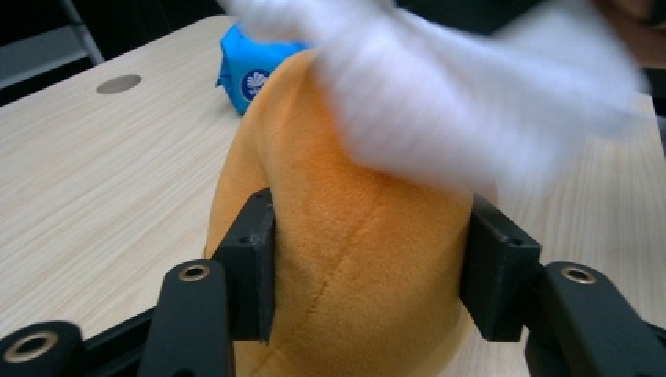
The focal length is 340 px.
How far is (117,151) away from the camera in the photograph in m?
0.295

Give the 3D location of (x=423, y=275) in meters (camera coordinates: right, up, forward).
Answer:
(0.021, -0.020, 0.078)

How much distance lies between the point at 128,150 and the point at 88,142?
49mm

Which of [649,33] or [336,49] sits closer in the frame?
[336,49]

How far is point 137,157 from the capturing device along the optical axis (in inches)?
11.25

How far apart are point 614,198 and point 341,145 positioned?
22.1 centimetres

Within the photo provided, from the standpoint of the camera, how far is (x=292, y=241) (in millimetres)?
79

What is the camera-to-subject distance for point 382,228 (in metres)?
0.077

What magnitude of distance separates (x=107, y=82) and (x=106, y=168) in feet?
0.624

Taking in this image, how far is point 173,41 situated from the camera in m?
0.499

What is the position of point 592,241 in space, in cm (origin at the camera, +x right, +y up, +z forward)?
(14.7, -3.0, 19.2)

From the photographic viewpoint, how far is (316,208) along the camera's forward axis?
7.8 cm

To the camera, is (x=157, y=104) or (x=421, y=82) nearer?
(x=421, y=82)

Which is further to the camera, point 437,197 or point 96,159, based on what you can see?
point 96,159

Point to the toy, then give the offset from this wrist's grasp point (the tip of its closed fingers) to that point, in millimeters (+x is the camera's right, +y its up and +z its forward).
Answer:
(330,165), offset (-10, 13, -34)

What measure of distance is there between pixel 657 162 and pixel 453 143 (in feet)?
0.815

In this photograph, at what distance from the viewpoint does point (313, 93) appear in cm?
8.3

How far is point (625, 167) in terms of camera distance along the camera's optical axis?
9.20 inches
